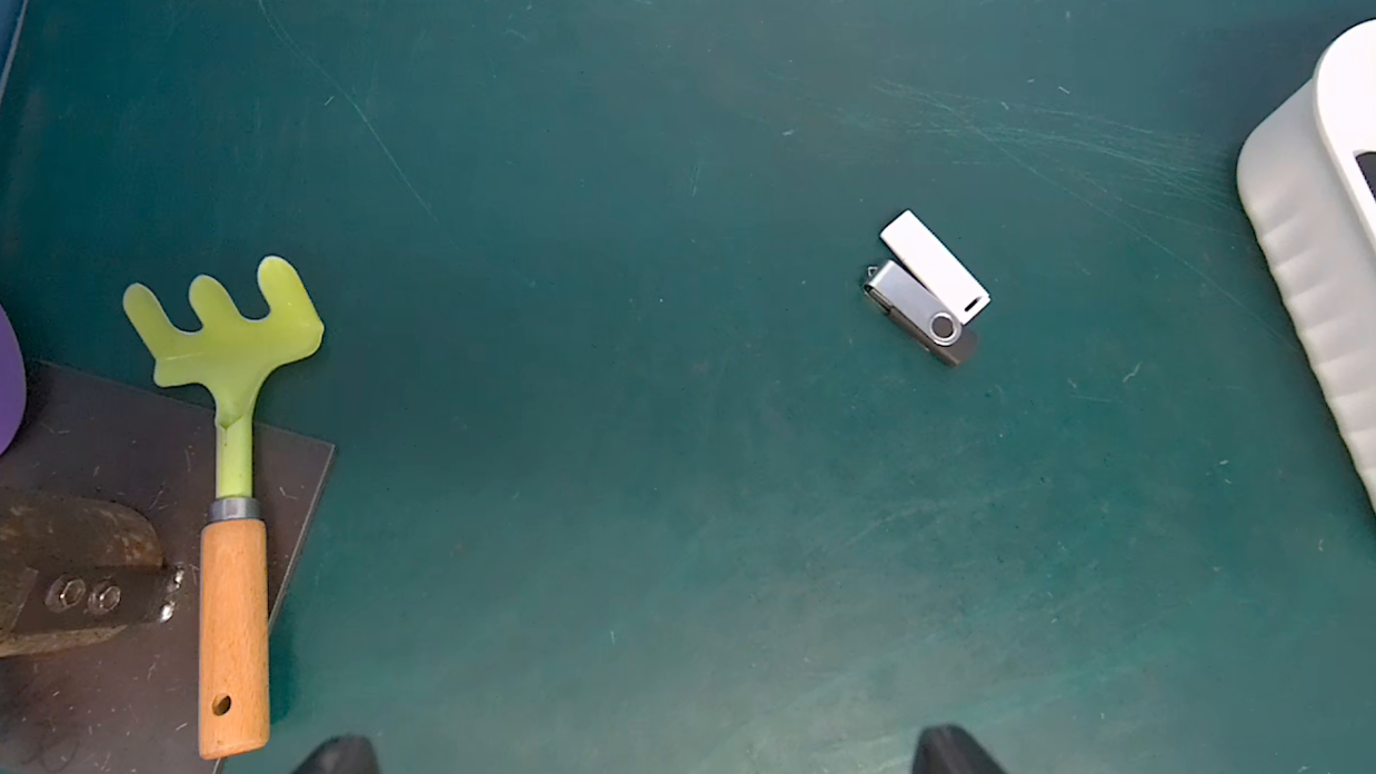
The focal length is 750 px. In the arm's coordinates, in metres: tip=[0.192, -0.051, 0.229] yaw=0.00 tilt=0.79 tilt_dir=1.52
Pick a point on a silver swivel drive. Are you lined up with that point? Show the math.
Silver swivel drive: pixel (911, 306)
Spot straight below the gripper: (631, 605)
Gap right in the image: about 0.126 m
Gap up in the image: about 0.117 m
Image right, in the arm's axes = (cos(yaw), sin(yaw)) = (cos(0.00), sin(0.00)) = (1.000, 0.000)
Image up, in the arm's axes = (-sin(yaw), cos(yaw)) = (0.000, 1.000)
Move = gap right * image right + gap up * image up = 0.126 * (1.000, 0.000) + 0.117 * (0.000, 1.000) = (0.126, 0.117) m
Target = tip + move = (0.192, -0.051) + (0.126, 0.117) = (0.318, 0.066) m
Length of the move = sqrt(0.126^2 + 0.117^2) = 0.172 m
Lined up (within 0.02 m)? 0.172 >= 0.02, so no
